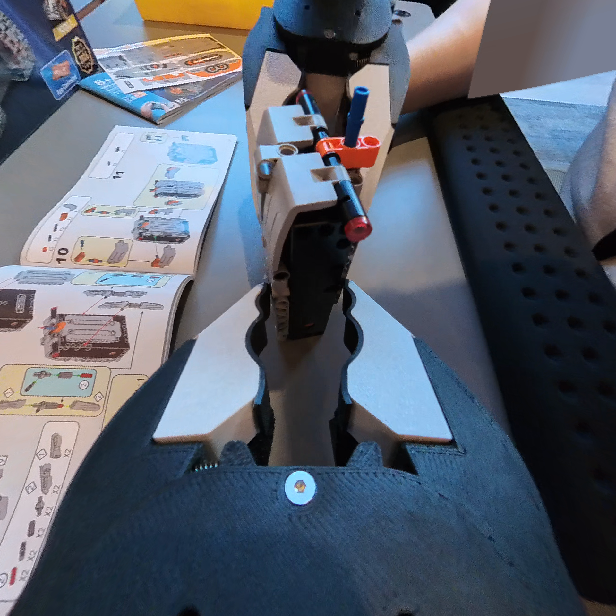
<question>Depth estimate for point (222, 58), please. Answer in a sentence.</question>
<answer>I'd estimate 35.5 cm.</answer>
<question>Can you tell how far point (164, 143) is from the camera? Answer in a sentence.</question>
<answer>Its depth is about 26.4 cm.</answer>
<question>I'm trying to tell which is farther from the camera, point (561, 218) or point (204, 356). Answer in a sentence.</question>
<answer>I'd go with point (561, 218).</answer>
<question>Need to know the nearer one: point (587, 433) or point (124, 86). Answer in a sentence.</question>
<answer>The closer one is point (587, 433).</answer>
